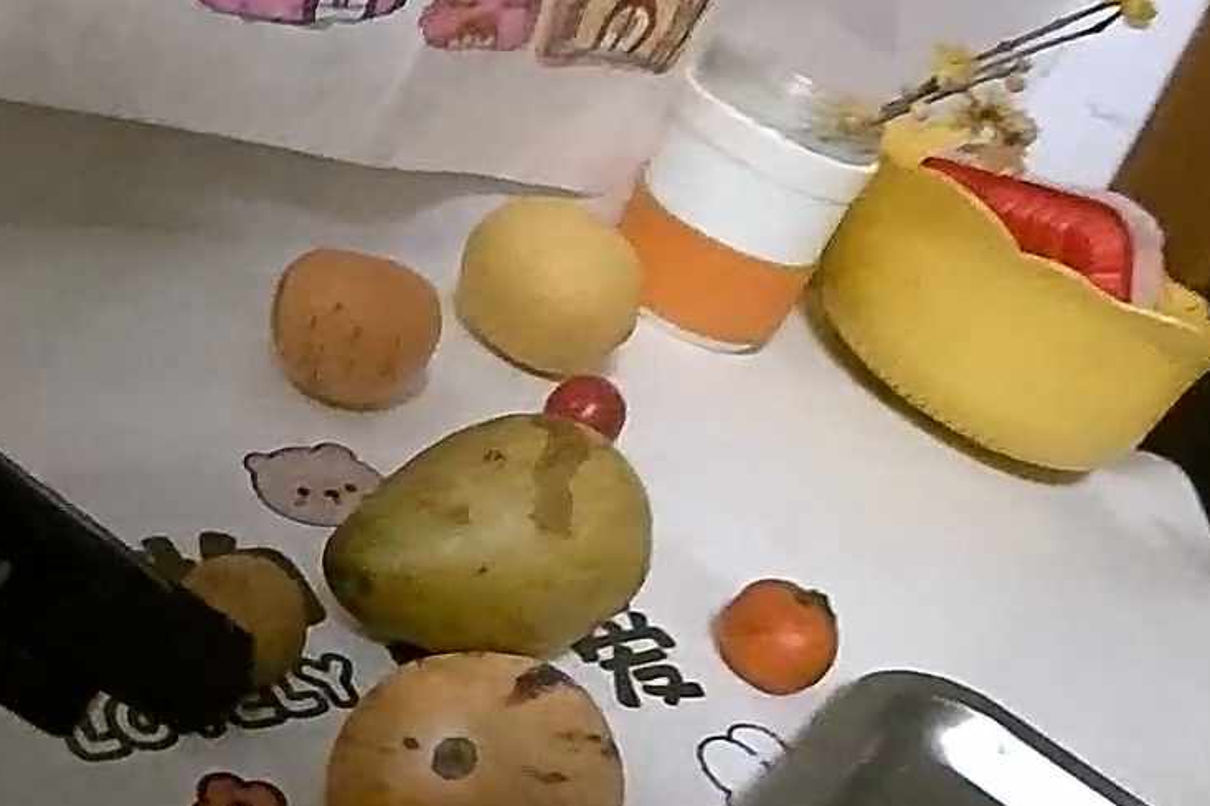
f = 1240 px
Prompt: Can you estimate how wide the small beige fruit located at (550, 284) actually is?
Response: ~6.0 cm

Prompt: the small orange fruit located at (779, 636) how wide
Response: ~3.0 cm

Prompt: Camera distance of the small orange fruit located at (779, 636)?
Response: ~30.7 cm

